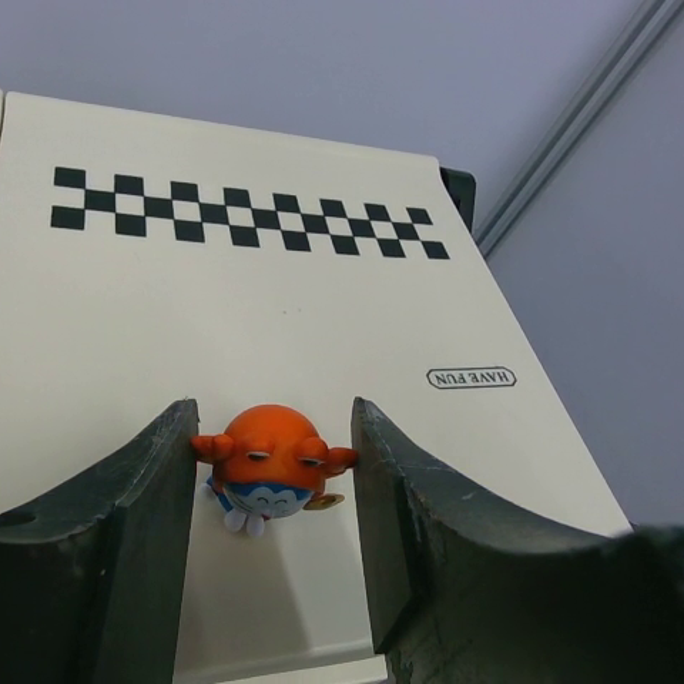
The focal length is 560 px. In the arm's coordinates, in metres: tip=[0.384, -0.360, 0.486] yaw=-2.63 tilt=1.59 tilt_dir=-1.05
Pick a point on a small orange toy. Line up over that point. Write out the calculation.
Small orange toy: pixel (271, 462)
Going straight down, the gripper lands at: (274, 414)
Gap right in the picture ≈ -0.003 m
Gap up in the picture ≈ -0.019 m
Picture right, in the arm's axes = (cos(yaw), sin(yaw)) = (cos(-2.63), sin(-2.63)) = (-0.872, -0.490)
Picture up, in the arm's axes = (-sin(yaw), cos(yaw)) = (0.490, -0.872)
Move = gap right × picture right + gap up × picture up = -0.003 × (-0.872, -0.490) + (-0.019) × (0.490, -0.872) = (-0.007, 0.018) m
New position = tip + move = (0.384, -0.360) + (-0.007, 0.018) = (0.377, -0.342) m
Length of the move = √((-0.007)² + 0.018²) = 0.019 m
Already lined up (within 0.02 m)? 0.019 < 0.02, so yes
